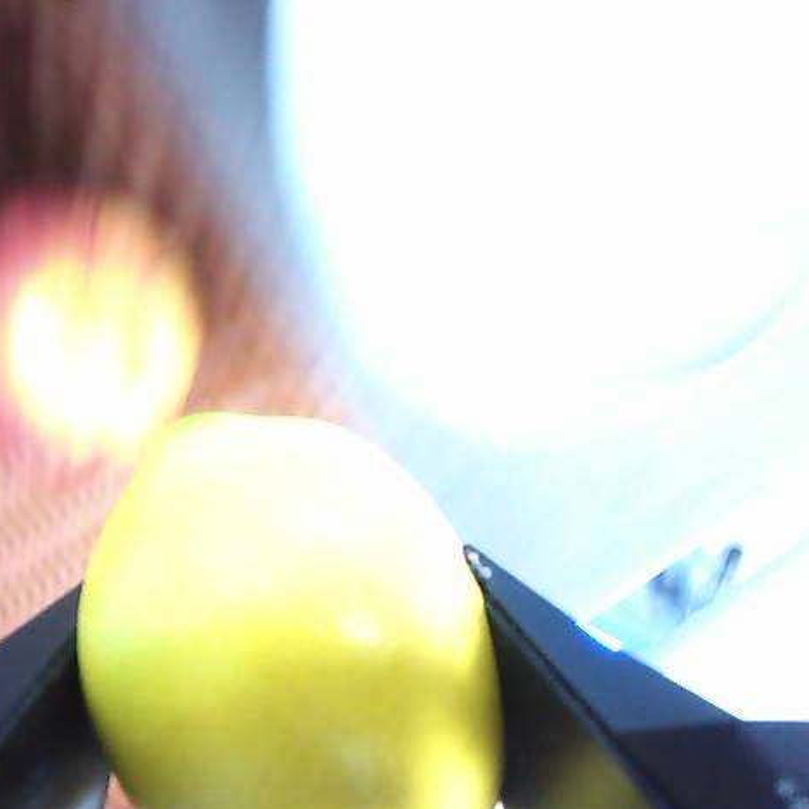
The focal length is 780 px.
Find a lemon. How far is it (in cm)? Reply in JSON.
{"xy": [286, 633], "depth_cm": 8.6}
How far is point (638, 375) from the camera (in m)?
0.330
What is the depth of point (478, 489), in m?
0.324
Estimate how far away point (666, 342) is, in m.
0.330
